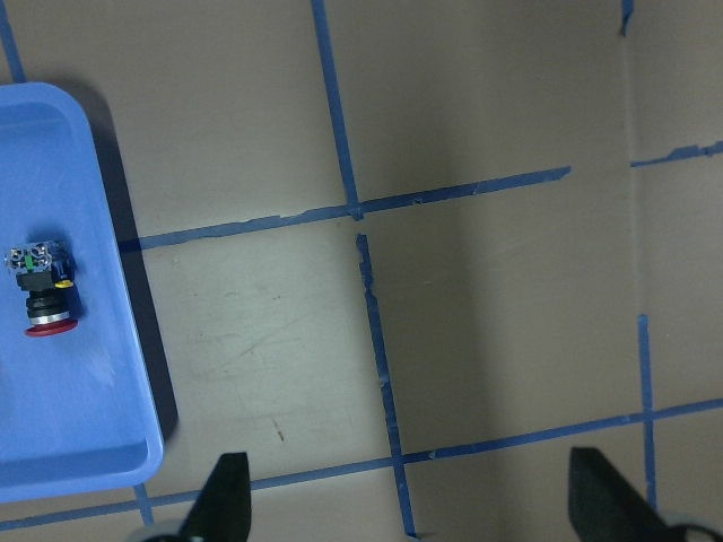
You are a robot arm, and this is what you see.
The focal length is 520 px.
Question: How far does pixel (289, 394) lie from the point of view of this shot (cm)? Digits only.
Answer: 47.6

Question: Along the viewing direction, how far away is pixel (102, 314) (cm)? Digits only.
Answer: 44.9

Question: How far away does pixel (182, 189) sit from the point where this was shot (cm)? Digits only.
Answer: 43.1

